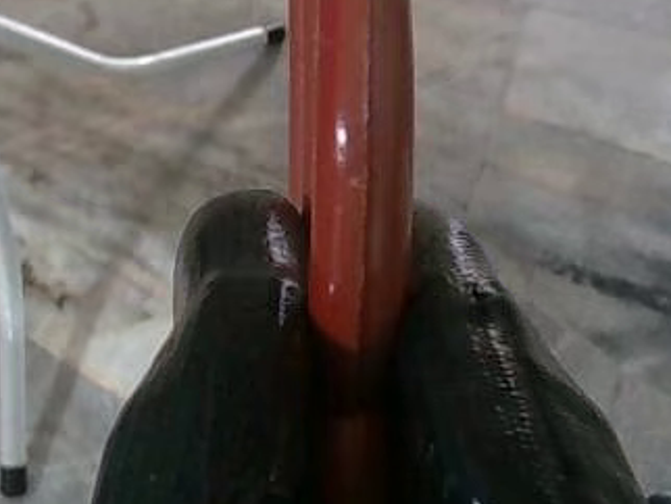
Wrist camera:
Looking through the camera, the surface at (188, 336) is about 6.4 centimetres away.
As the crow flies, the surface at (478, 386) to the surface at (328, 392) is 1.3 centimetres.
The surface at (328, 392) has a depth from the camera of 7.0 centimetres.
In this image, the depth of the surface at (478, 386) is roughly 6.2 centimetres.
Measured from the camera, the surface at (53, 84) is 105.1 centimetres away.
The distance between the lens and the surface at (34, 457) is 83.3 centimetres.
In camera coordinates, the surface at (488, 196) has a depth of 87.8 centimetres.
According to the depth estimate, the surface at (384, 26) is 6.7 centimetres from the camera.
